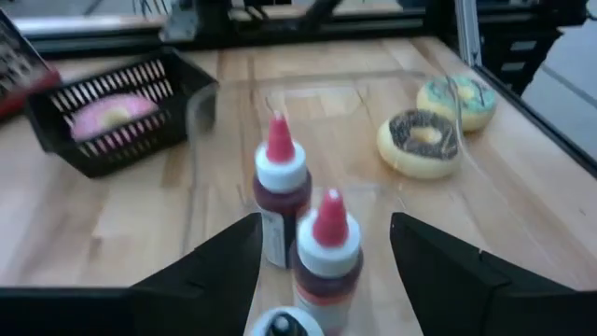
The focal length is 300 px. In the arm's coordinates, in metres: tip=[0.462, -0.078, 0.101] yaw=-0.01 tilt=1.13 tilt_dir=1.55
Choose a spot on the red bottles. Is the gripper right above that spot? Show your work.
Red bottles: pixel (279, 195)
Spot straight below the gripper: (326, 245)
Gap right in the image ≈ -0.022 m
Gap up in the image ≈ 0.042 m
Image right, in the arm's axes = (cos(yaw), sin(yaw)) = (cos(-0.01), sin(-0.01)) = (1.000, -0.010)
Image up, in the arm's axes = (-sin(yaw), cos(yaw)) = (0.010, 1.000)
Move = gap right * image right + gap up * image up = -0.022 * (1.000, -0.010) + 0.042 * (0.010, 1.000) = (-0.022, 0.042) m
Target = tip + move = (0.462, -0.078) + (-0.022, 0.042) = (0.440, -0.036) m
Length of the move = sqrt((-0.022)^2 + 0.042^2) = 0.047 m
Lined up (within 0.02 m)? 0.047 >= 0.02, so no
